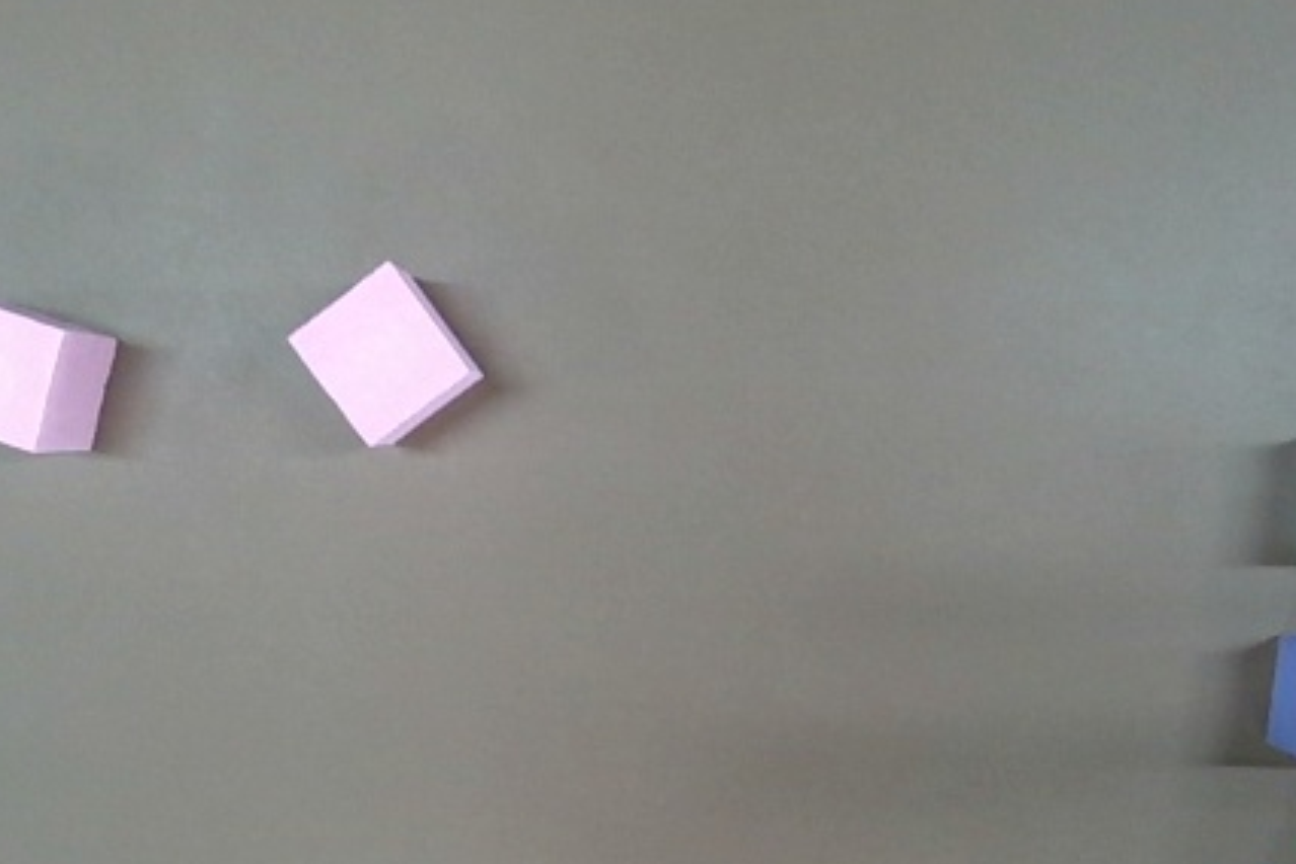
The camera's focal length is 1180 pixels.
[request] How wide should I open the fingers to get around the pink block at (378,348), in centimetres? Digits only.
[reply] 6.1
